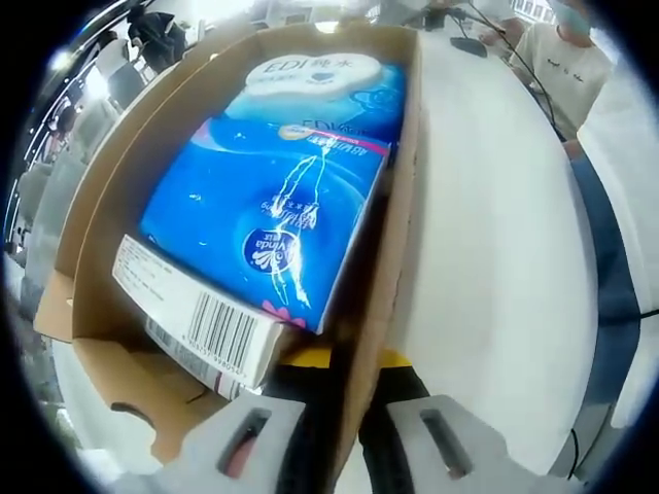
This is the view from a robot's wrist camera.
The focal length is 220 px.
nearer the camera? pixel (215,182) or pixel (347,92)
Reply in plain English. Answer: Pixel (215,182) is nearer the lens.
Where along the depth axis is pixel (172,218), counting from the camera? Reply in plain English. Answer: Roughly 8.6 centimetres.
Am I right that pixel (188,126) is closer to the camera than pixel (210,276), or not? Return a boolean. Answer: False
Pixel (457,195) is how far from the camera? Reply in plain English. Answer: It's 14.2 centimetres away.
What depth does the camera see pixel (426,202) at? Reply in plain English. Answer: That's 14.1 centimetres.
